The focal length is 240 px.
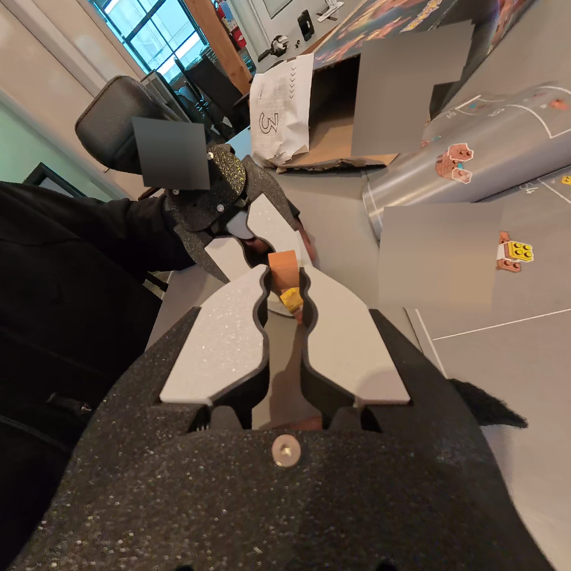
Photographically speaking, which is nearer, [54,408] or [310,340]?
[310,340]

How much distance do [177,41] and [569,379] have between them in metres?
6.276

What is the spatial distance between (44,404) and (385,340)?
29.1cm

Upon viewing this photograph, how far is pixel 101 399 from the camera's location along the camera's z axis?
24.8 cm

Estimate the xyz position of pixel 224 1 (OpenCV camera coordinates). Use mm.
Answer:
(-511, -2370, 2002)

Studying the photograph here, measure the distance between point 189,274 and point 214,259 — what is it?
0.177m

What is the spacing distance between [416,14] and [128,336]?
48.0 centimetres

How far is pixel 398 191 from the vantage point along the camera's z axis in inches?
6.89

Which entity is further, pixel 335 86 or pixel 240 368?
pixel 335 86

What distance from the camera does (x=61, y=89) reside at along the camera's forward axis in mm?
2125

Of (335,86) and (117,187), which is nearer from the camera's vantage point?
(335,86)

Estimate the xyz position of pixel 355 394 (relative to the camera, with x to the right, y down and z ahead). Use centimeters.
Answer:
(1.9, 2.9, 6.4)

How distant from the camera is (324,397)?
71 millimetres

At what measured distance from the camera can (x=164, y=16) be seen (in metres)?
3.991

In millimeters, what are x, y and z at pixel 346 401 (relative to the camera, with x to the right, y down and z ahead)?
(17, 31, 65)

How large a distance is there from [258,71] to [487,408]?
2.452 meters

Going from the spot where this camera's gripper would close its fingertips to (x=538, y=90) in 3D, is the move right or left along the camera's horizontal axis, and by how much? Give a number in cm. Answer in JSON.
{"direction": "right", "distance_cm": 16.2}

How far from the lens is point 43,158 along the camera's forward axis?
191.3cm

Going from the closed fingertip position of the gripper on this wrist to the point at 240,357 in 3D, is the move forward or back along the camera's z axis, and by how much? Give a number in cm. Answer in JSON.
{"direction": "back", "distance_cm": 7.0}

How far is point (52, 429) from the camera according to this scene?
209mm

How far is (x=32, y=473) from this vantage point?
0.190 m

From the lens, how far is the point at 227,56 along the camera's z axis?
7.290ft

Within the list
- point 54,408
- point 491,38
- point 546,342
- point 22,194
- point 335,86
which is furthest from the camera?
point 335,86

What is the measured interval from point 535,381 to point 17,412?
350 mm

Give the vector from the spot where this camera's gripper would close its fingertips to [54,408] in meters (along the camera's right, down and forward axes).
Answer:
(-0.207, 0.120, 0.071)

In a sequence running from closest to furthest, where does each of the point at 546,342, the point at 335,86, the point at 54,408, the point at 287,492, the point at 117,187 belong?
the point at 287,492
the point at 546,342
the point at 54,408
the point at 335,86
the point at 117,187

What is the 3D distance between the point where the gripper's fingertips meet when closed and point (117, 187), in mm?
2773
